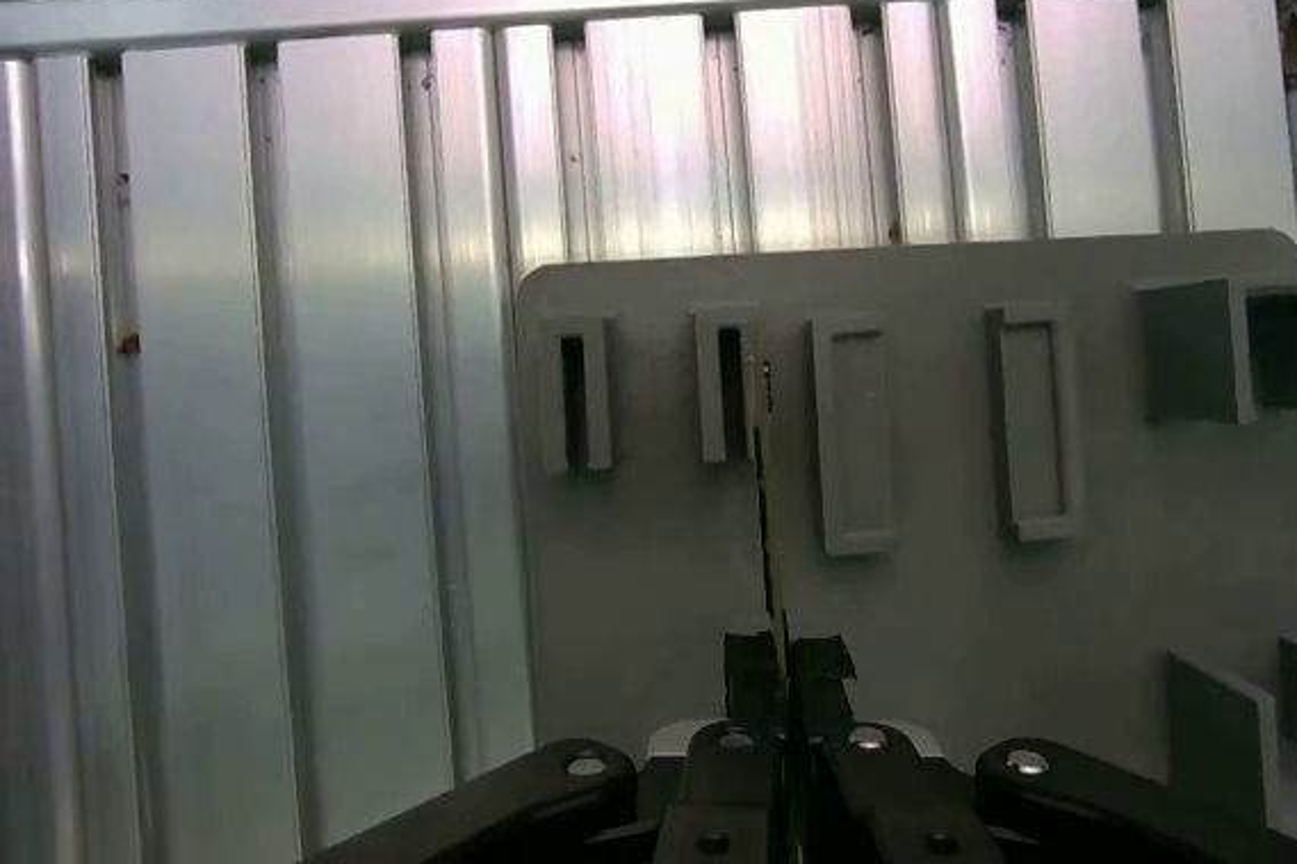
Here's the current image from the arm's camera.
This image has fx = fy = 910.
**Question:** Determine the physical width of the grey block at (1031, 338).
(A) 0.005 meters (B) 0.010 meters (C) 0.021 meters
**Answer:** (C) 0.021 meters

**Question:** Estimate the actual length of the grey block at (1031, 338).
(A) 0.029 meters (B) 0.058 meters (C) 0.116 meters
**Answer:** (B) 0.058 meters

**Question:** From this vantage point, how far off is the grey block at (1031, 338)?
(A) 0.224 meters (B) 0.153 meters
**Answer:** (A) 0.224 meters

